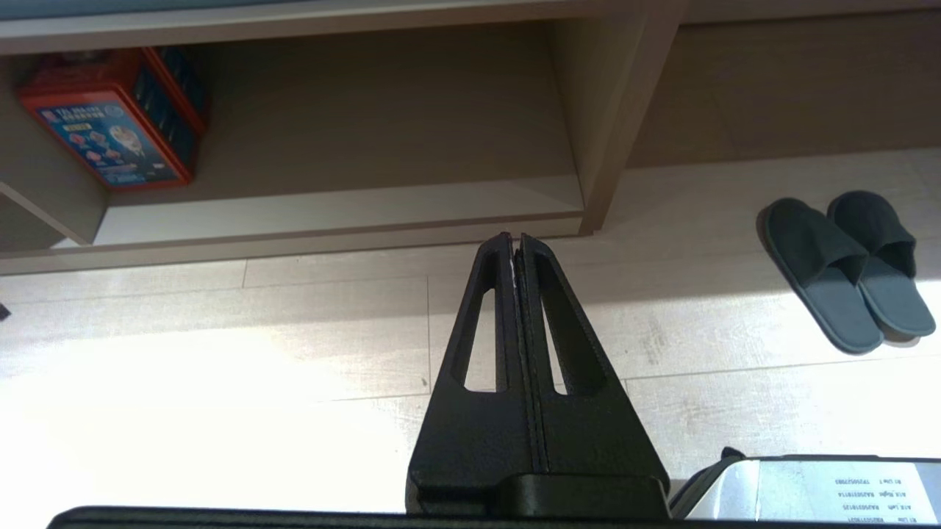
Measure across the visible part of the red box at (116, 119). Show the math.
Actual size ≈ 17.2 cm
Edges: (79, 159), (157, 77)
Apparent size = √((157 − 79)² + (159 − 77)²) = 113 px
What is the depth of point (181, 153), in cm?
76.8
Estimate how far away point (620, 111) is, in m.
0.580
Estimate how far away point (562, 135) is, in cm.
82.6
